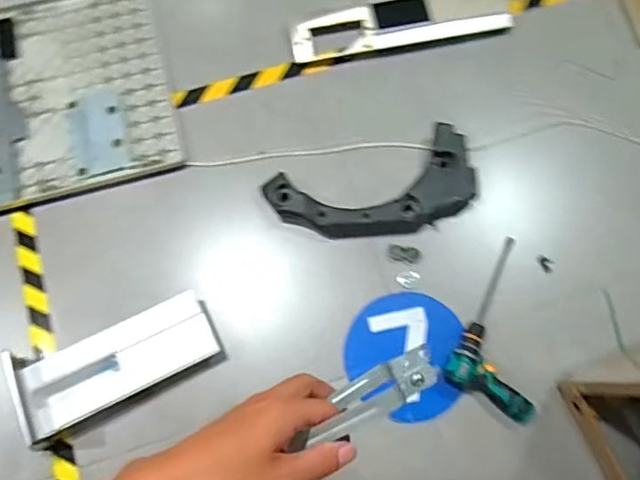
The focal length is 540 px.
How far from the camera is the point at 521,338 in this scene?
1.247 meters

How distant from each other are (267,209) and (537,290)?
2.218ft

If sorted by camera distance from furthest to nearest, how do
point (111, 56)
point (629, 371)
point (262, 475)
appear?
point (111, 56), point (629, 371), point (262, 475)

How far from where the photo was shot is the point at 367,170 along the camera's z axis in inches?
51.88

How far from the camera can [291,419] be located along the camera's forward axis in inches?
14.10

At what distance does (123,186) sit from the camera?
4.372ft

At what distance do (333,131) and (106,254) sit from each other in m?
0.652

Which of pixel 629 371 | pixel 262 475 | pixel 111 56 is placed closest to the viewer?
pixel 262 475

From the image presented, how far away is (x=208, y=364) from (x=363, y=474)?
1.393 ft

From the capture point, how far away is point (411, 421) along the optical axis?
1216 millimetres

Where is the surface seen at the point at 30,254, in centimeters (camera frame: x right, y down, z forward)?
(-69.3, 3.5, 133.7)

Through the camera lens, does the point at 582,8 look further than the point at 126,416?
Yes

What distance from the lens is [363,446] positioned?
1.203 metres

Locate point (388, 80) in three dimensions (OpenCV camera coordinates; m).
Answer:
(0.183, -0.423, 1.427)

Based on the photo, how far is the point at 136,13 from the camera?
1471 mm

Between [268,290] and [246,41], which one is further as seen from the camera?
[246,41]

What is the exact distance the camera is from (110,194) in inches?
52.26

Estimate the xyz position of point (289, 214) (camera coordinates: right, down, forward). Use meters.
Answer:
(-0.073, -0.061, 1.304)

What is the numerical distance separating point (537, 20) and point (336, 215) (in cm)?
77.3

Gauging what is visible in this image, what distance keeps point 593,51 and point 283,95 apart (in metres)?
0.847

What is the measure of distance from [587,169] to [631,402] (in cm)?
65.9

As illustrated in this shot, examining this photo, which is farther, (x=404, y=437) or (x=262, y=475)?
(x=404, y=437)

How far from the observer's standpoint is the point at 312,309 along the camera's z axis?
4.196 feet
